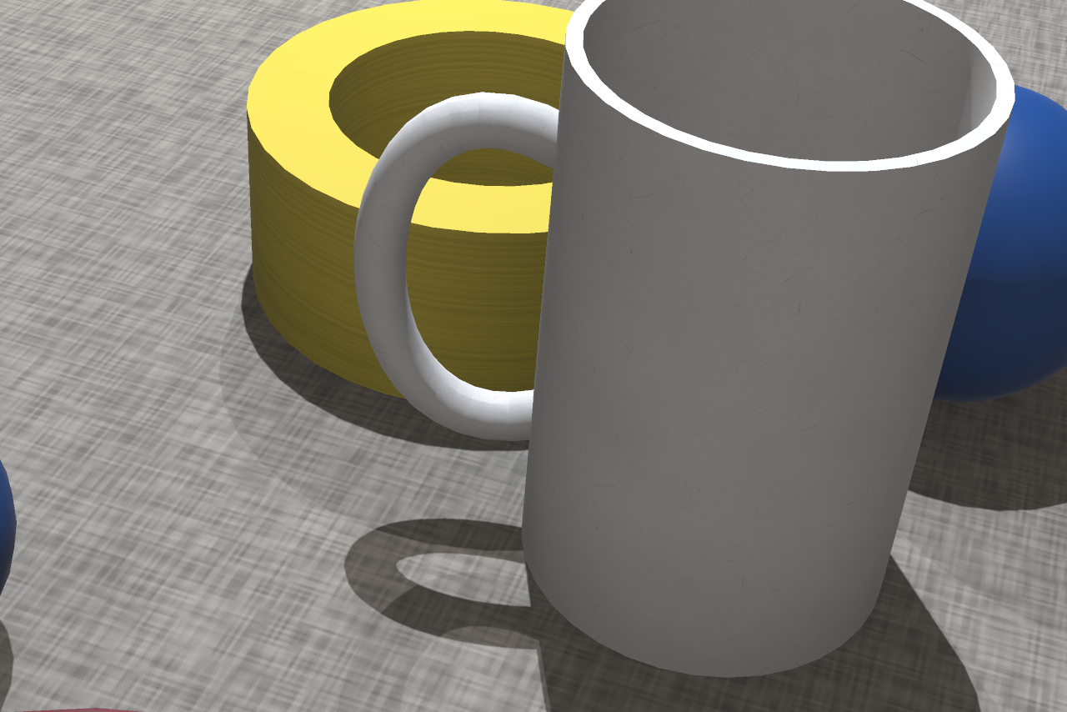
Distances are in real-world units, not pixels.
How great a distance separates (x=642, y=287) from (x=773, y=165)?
0.034 metres

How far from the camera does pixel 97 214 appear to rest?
0.435 m

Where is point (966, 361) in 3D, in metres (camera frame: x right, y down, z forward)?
(0.094, 0.001, 0.360)

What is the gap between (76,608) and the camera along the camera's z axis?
324mm

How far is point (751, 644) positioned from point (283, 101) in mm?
170

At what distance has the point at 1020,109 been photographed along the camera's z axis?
35.9 cm

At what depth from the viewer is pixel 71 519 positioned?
1.127 ft

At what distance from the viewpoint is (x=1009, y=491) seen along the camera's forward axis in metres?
0.372

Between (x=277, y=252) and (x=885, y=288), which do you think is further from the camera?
(x=277, y=252)

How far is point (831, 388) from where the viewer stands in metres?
0.280

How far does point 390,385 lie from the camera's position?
38.2cm

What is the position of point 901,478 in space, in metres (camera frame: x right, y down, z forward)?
(0.069, 0.023, 0.311)

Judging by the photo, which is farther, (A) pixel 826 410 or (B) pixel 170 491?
(B) pixel 170 491

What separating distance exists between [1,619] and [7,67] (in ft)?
0.744

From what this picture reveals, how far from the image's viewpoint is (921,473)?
375 millimetres

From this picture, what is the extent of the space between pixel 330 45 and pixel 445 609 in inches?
6.19

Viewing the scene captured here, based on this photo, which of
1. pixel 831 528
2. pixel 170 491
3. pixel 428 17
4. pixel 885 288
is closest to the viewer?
pixel 885 288

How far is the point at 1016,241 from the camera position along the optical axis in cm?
34.7

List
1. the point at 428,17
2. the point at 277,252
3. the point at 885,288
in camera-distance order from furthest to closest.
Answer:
the point at 428,17
the point at 277,252
the point at 885,288

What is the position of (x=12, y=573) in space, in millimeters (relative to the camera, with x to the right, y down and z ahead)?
(-103, 43, 330)

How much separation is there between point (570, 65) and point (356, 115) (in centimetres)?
15.4

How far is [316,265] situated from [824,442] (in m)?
0.136
